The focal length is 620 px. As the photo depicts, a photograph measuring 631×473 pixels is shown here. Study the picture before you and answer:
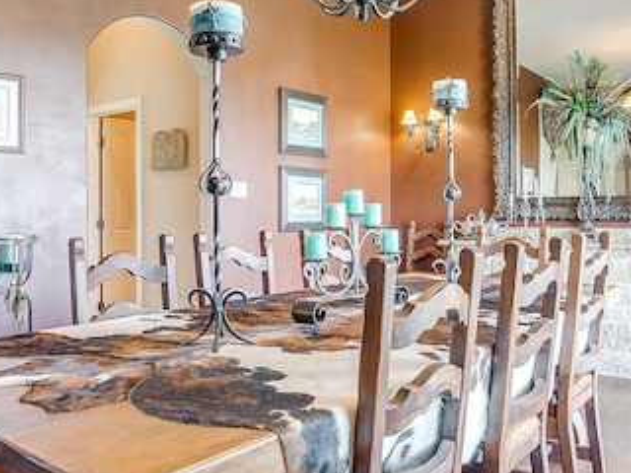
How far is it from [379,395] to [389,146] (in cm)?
482

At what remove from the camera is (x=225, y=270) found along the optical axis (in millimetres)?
4226

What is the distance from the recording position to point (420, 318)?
108cm

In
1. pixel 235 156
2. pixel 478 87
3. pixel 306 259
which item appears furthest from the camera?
pixel 478 87

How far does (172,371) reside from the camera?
1.31 metres

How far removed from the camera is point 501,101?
496 centimetres

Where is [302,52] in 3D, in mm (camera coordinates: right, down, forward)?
(-100, -1434, 4725)

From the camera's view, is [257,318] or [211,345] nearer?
[211,345]

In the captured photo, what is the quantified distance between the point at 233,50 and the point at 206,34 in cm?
8

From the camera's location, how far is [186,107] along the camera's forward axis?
4.70m

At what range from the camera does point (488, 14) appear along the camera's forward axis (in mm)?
5068

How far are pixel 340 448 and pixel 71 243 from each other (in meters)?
1.31

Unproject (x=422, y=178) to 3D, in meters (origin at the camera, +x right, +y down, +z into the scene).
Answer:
(0.97, -0.53, 5.54)

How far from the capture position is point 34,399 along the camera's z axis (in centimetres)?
114

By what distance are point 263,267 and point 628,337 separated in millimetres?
2812

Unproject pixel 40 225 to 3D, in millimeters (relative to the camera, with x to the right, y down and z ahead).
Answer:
(-1442, -61, 3235)

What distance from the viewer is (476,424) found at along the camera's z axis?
1.58 m

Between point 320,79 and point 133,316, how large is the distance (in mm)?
3292

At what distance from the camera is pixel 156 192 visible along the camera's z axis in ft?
16.3

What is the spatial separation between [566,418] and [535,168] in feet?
10.5

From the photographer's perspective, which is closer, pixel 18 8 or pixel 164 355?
pixel 164 355

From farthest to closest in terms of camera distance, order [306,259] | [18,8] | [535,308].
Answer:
[18,8] > [535,308] > [306,259]

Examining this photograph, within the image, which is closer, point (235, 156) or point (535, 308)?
point (535, 308)
